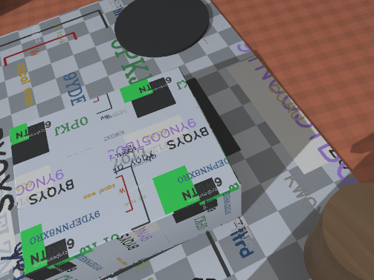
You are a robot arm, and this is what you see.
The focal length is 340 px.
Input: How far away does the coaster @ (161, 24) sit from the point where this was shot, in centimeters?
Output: Depth: 36.8 centimeters.
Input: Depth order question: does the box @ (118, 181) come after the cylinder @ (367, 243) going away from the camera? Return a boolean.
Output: true
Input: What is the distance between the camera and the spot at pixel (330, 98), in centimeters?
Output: 29.5 centimeters, roughly.
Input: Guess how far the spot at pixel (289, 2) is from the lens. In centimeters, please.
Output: About 37.0 centimeters from the camera.
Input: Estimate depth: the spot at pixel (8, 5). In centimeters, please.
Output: The camera is 43.4 centimeters from the spot at pixel (8, 5).
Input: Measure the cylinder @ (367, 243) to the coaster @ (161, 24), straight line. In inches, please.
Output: Straight line: 11.5 inches.
